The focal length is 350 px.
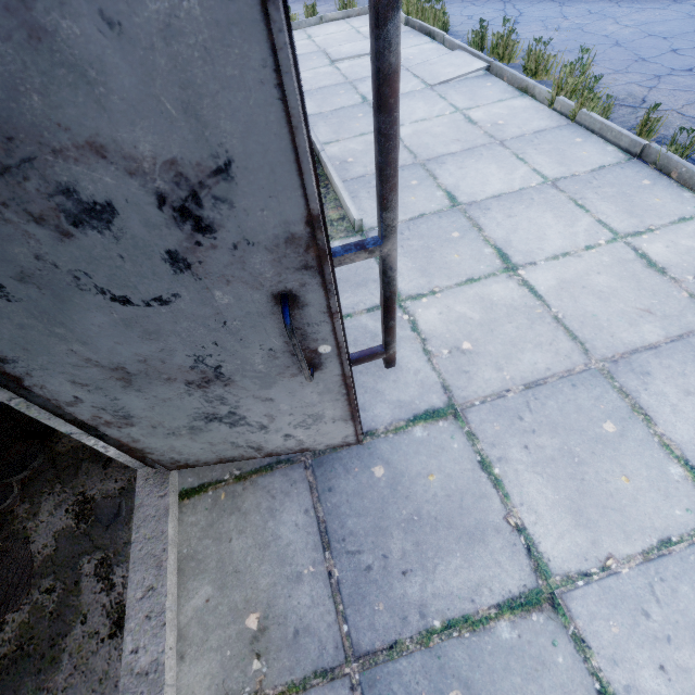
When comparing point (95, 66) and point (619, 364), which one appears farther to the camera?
point (619, 364)

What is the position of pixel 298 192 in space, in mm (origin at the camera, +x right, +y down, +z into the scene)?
(-111, -348, 781)

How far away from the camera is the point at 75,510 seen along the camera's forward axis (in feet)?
6.57

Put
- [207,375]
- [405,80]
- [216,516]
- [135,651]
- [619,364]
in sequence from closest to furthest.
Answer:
[207,375] < [135,651] < [216,516] < [619,364] < [405,80]

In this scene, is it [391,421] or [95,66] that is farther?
[391,421]

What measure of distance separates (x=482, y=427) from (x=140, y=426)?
73.6 inches

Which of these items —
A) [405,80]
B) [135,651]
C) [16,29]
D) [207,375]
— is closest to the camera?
[16,29]

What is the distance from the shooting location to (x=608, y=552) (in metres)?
1.71

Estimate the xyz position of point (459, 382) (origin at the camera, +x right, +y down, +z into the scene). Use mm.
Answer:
(756, 237, 2338)

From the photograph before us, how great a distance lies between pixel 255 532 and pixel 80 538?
96 centimetres

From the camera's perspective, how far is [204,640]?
66.0 inches

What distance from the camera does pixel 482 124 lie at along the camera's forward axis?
4.44m

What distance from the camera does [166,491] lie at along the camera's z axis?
2016 mm

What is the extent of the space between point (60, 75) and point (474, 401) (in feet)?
7.42

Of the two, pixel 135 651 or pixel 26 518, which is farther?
pixel 26 518

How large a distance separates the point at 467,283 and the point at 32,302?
2.69 meters

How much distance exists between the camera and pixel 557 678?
58.2 inches

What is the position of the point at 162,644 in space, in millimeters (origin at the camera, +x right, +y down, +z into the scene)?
(-855, 1371, 1604)

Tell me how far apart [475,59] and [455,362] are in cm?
579

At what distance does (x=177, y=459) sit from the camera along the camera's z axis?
77.1 inches

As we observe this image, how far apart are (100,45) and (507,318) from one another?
8.58ft

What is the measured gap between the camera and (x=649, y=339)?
2381mm

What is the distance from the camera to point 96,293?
3.12 ft
